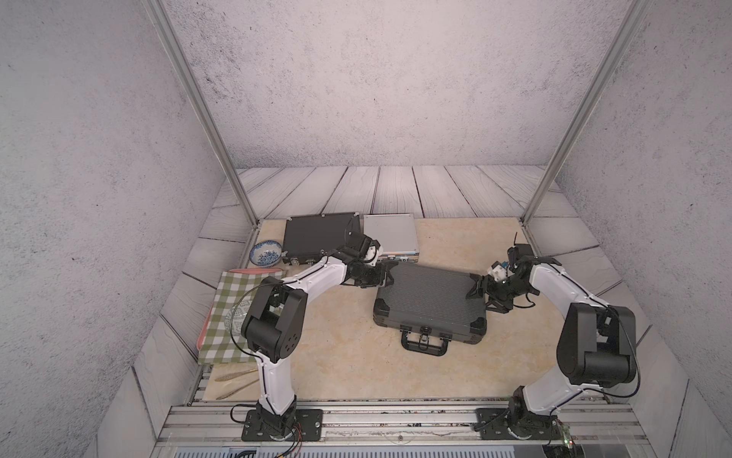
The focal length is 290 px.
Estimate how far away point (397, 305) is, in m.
0.869
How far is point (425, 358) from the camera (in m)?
0.860
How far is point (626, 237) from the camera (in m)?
0.776
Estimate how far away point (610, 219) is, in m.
0.830
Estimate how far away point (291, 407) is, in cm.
65.6
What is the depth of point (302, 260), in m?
1.067
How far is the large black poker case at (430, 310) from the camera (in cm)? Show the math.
Endpoints: (374, 300), (487, 320)
Real size ≈ 33.2 cm
Size in pixels = √((487 - 374)² + (320 - 300)²) = 115 px
Depth = focal length · real size / size in pixels = 290 · 33.2 / 115 = 83.7 cm
